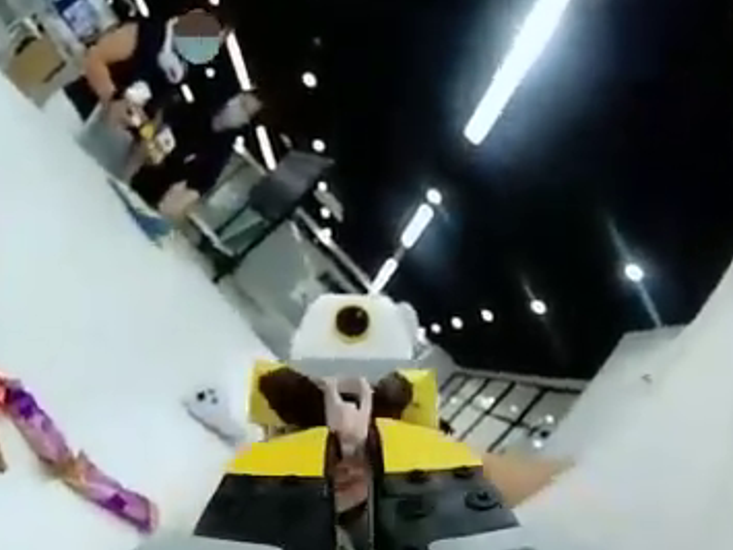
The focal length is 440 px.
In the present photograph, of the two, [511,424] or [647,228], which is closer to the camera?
[647,228]

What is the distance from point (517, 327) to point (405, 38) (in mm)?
3479

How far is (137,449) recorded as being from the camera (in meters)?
0.371

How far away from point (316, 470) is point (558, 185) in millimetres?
3491

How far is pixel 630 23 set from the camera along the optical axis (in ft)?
5.922

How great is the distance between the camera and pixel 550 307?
4.290 metres

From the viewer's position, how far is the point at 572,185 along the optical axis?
302.2 cm

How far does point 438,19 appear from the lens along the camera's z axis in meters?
2.818

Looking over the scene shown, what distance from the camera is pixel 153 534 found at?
283mm

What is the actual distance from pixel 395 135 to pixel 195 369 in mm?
3913

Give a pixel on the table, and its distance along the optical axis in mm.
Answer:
[87, 335], 446 mm

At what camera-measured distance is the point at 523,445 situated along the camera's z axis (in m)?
4.033

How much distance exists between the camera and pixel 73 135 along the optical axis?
118.8 cm

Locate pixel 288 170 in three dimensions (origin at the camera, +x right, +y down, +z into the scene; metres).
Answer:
(-0.419, -0.554, 2.274)

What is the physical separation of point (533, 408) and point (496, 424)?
1.540ft

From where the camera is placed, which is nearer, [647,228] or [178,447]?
[178,447]

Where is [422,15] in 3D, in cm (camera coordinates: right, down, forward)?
(45.0, -194.3, 289.3)

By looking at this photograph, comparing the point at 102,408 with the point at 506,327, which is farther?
the point at 506,327
